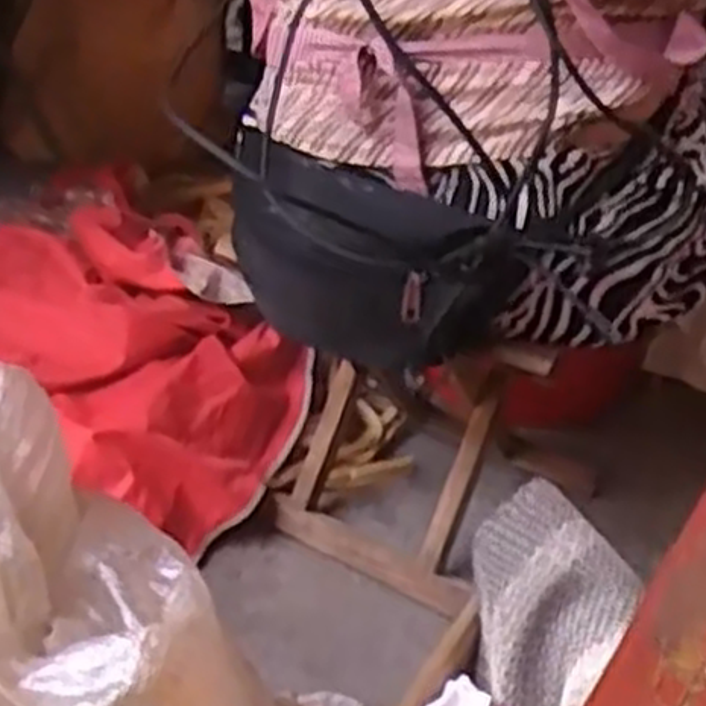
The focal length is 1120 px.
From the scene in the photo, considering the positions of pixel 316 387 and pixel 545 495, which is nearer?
pixel 545 495

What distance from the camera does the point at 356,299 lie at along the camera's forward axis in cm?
78.8

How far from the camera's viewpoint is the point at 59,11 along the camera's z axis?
4.534ft

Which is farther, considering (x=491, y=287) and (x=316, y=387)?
(x=316, y=387)

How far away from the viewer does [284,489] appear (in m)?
1.08

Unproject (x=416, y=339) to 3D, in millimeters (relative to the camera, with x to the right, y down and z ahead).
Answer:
(44, -10, 792)

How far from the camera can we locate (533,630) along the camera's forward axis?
0.66m

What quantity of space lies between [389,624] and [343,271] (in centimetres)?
38.5

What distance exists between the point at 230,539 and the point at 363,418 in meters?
0.21

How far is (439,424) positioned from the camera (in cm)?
120.4

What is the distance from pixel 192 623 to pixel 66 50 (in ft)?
3.40

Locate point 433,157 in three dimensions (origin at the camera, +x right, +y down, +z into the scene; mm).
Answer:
(56, -137, 783)

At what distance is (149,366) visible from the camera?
1.07 metres

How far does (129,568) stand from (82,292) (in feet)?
1.92

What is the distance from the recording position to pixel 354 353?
82.9cm

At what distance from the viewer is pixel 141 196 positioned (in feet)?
4.45

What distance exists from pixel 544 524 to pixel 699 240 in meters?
0.28

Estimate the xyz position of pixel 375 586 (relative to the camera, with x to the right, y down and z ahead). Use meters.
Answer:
(0.020, 0.217, 1.048)

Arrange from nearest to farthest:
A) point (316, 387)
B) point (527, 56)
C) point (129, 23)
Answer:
1. point (527, 56)
2. point (316, 387)
3. point (129, 23)

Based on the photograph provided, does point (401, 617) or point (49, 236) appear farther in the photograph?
point (49, 236)

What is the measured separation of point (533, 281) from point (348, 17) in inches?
8.84

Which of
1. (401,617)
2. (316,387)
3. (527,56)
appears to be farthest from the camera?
(316,387)

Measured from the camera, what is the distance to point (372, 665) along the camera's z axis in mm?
972
